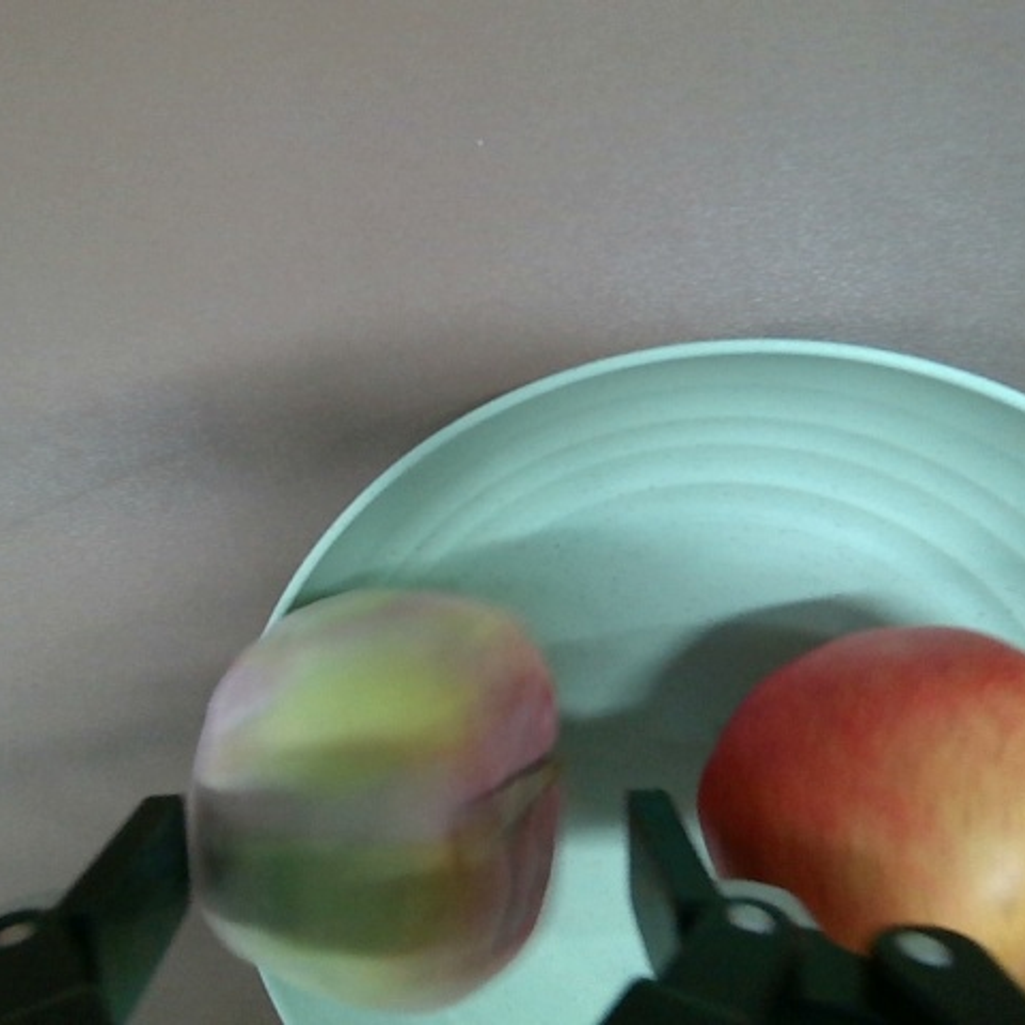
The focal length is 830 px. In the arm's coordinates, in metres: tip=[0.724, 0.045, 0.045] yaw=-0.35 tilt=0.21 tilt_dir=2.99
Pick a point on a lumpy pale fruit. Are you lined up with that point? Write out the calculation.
Lumpy pale fruit: pixel (383, 825)
Where the gripper would land: (408, 816)
Error right in the picture ≈ 0.005 m, ignoring height (the point only appears left of the landing spot because of the viewpoint)
Error up in the picture ≈ 0.016 m
Picture right, in the arm's axes = (cos(yaw), sin(yaw)) = (cos(-0.35), sin(-0.35)) = (0.939, -0.343)
Picture up, in the arm's axes = (-sin(yaw), cos(yaw)) = (0.343, 0.939)
Move = error right × picture right + error up × picture up = 0.005 × (0.939, -0.343) + 0.016 × (0.343, 0.939) = (0.010, 0.013) m
Target = tip + move = (0.724, 0.045) + (0.010, 0.013) = (0.734, 0.058) m
Distance to move = √(0.010² + 0.013²) = 0.016 m
Lined up (within 0.02 m)? 0.016 < 0.02, so yes
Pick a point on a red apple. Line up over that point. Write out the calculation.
Red apple: pixel (927, 793)
Where the gripper would land: (408, 816)
Error right in the picture ≈ 0.088 m
Error up in the picture ≈ 0.021 m
Picture right, in the arm's axes = (cos(yaw), sin(yaw)) = (cos(-0.35), sin(-0.35)) = (0.939, -0.343)
Picture up, in the arm's axes = (-sin(yaw), cos(yaw)) = (0.343, 0.939)
Move = error right × picture right + error up × picture up = 0.088 × (0.939, -0.343) + 0.021 × (0.343, 0.939) = (0.090, -0.010) m
Target = tip + move = (0.724, 0.045) + (0.090, -0.010) = (0.814, 0.035) m
Distance to move = √(0.090² + (-0.010)²) = 0.091 m
Lined up before the move (within 0.02 m)? 0.091 ≥ 0.02, so no
